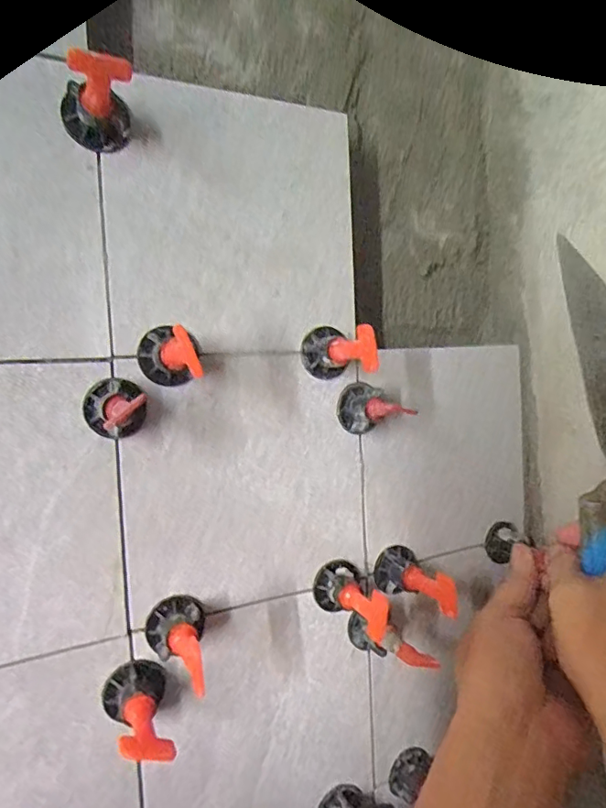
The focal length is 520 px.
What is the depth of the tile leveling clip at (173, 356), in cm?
26.7
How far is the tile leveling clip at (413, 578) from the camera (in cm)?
32.9
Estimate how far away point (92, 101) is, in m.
0.236
